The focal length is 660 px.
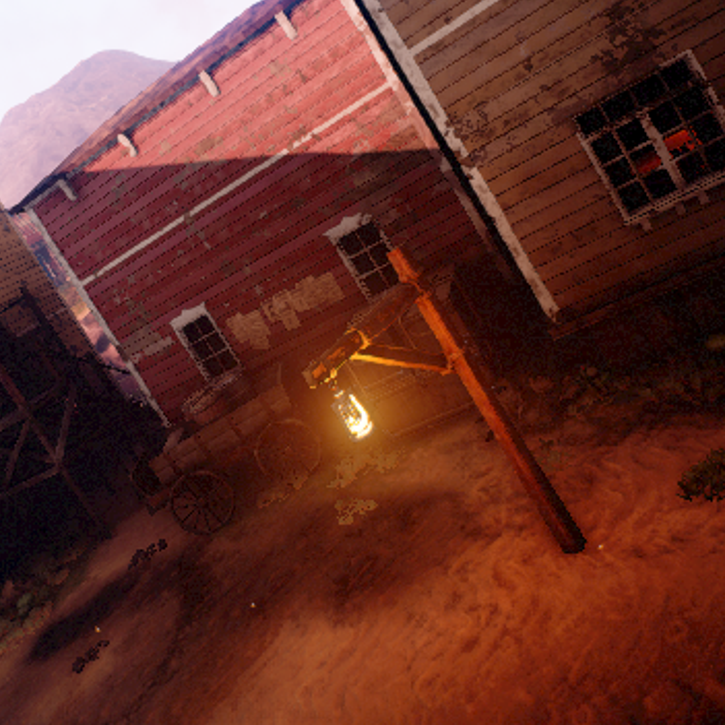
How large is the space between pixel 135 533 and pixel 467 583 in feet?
28.8

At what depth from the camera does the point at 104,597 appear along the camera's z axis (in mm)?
11902

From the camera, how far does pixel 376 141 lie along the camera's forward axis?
11305 mm

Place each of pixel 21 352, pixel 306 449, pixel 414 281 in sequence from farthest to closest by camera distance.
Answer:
pixel 21 352
pixel 306 449
pixel 414 281

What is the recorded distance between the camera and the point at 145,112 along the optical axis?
11.5 m

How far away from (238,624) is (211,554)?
2404mm

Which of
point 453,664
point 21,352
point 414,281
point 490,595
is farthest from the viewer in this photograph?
point 21,352

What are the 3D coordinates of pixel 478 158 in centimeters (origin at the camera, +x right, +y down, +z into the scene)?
(144, -263, 839)

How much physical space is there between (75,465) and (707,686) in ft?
58.1

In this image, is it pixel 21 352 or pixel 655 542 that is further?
pixel 21 352

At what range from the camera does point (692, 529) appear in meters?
6.54

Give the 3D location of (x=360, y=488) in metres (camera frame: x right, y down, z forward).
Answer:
(-0.10, 1.82, 10.46)

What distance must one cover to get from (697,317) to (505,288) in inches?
139

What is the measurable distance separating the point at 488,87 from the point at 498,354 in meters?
4.88

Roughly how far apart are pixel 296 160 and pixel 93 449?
12.8m

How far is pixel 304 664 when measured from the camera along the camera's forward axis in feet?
24.9

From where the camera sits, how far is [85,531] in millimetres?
15539

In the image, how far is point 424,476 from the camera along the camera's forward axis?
32.2ft

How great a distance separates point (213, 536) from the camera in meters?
11.8

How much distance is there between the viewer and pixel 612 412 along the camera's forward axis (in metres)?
8.77

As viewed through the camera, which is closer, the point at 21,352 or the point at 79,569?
the point at 79,569

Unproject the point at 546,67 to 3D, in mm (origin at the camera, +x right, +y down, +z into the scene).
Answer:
(2171, -3555, 7834)

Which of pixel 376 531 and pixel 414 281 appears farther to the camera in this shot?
pixel 376 531
